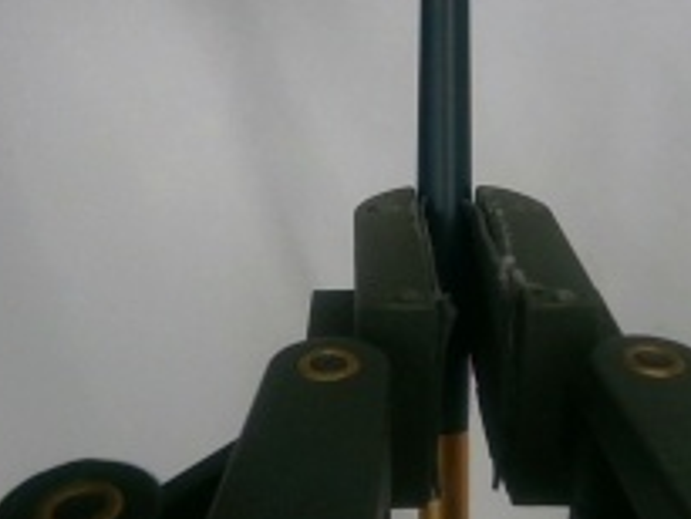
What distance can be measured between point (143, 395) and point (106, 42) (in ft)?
0.34

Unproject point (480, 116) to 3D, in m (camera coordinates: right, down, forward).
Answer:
(0.037, -0.039, 0.200)

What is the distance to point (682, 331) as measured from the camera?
17.7 cm

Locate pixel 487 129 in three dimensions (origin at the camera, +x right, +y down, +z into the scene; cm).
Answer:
(3.9, -3.5, 19.9)

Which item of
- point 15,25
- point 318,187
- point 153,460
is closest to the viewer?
point 153,460

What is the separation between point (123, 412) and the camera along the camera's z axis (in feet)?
0.58

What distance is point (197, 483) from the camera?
0.07 meters

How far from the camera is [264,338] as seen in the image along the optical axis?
18.2cm

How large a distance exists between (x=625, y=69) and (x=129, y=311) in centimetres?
15.0

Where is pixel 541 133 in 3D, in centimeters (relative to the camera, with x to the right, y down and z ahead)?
(5.4, -3.5, 19.8)

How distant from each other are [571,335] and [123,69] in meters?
0.17

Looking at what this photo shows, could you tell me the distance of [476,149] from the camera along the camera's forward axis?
0.645 ft

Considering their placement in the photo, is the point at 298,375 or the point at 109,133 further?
the point at 109,133

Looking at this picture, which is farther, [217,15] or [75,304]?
[217,15]

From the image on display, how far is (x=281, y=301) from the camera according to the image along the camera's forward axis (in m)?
0.18

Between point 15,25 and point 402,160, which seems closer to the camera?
point 402,160

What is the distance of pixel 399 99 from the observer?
0.666 feet

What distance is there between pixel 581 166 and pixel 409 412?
0.13m

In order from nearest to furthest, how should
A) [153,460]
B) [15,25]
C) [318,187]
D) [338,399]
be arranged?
[338,399] → [153,460] → [318,187] → [15,25]

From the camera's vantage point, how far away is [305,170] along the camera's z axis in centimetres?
19.7

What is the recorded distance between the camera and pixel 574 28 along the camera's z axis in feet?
0.68
